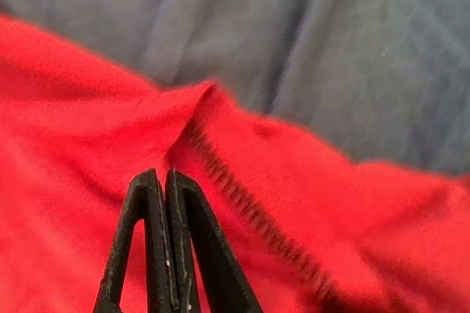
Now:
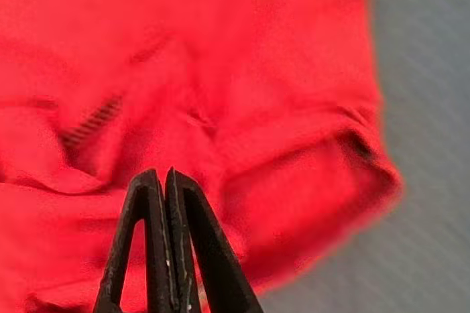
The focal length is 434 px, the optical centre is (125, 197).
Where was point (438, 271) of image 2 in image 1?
out of view
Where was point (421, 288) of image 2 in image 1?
out of view
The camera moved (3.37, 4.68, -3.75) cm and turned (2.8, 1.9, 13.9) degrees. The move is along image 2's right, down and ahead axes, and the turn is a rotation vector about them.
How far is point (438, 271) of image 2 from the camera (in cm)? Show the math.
Same point in image 1: out of view, so can't triangulate
Depth by eye: about 20.5 cm
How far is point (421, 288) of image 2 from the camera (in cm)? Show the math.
Same point in image 1: out of view, so can't triangulate
Depth by eye: about 20.7 cm
